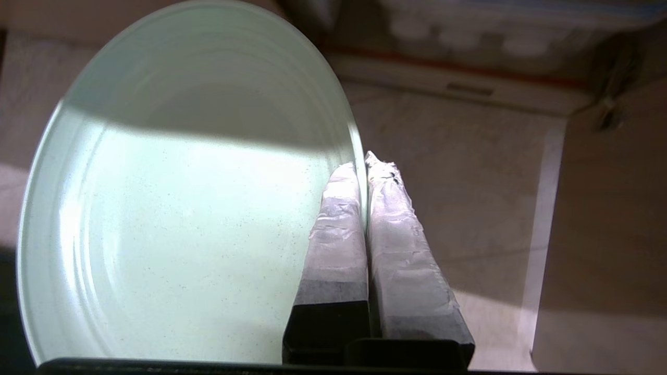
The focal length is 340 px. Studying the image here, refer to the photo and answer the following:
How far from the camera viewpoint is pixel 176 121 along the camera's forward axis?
0.618 feet

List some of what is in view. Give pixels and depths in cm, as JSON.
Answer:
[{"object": "dish", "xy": [172, 208], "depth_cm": 18.5}]

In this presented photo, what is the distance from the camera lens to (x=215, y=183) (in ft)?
0.587

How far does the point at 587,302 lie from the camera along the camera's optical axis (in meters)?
0.421

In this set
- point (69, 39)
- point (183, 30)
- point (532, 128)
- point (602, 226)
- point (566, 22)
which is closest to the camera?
point (183, 30)

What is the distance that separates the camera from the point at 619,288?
36.6 cm

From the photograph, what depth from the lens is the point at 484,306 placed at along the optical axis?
62.4 centimetres

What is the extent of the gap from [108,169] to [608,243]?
505 mm

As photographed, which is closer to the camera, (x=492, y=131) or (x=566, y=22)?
(x=566, y=22)

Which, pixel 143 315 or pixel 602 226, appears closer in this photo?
pixel 143 315

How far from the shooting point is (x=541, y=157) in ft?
1.989

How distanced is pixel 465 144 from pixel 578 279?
0.290 meters

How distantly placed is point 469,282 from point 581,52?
41.6 centimetres

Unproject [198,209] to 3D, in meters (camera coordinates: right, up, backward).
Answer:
(-0.073, -0.010, -0.181)

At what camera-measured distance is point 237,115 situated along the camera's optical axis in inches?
6.94

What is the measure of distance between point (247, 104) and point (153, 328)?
126 mm

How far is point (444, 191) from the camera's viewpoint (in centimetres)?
64.3

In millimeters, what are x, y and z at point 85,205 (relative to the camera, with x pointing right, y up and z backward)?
(-142, -9, -191)
